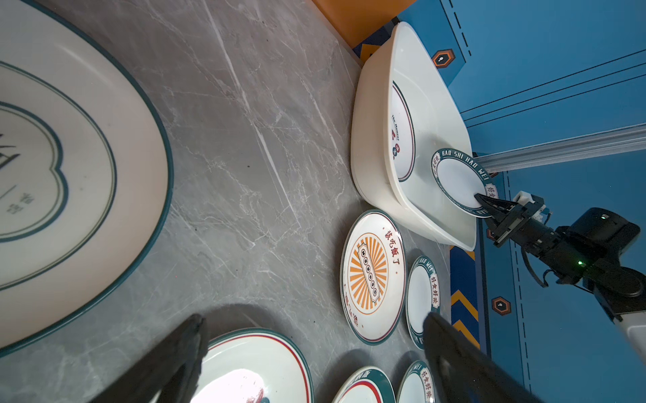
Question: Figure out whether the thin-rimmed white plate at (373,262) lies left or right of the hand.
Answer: Right

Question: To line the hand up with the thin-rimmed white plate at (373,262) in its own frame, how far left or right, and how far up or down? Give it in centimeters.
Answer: Right: 10.8 cm, down: 18.9 cm

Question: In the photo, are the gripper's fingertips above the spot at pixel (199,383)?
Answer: Yes

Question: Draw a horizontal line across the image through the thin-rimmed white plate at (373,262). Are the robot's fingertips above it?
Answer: No

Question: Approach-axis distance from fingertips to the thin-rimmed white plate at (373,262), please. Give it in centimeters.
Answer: 24.9 cm

